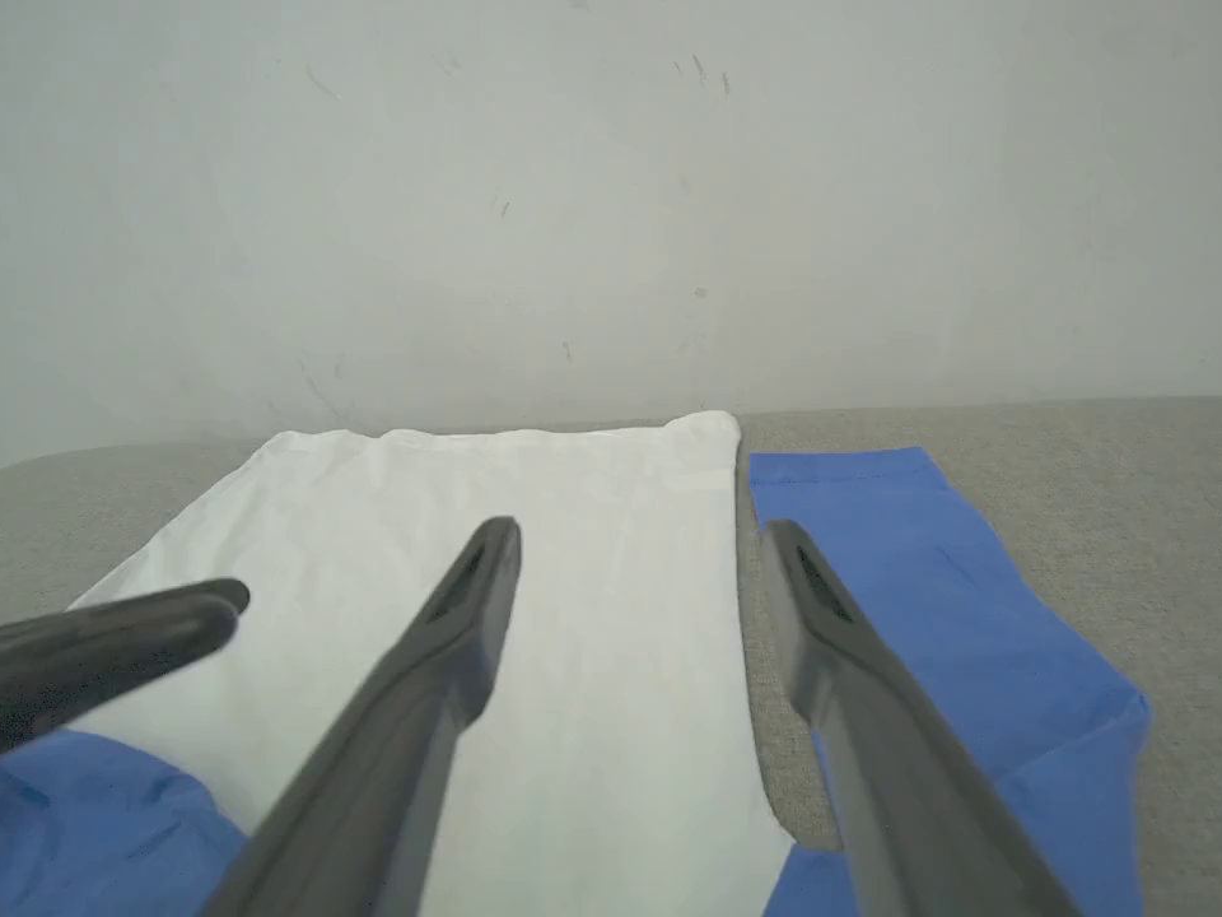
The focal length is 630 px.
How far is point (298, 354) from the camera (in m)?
0.605
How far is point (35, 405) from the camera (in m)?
0.664
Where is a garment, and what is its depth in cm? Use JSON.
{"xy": [1046, 711], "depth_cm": 22.3}
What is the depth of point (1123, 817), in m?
0.182
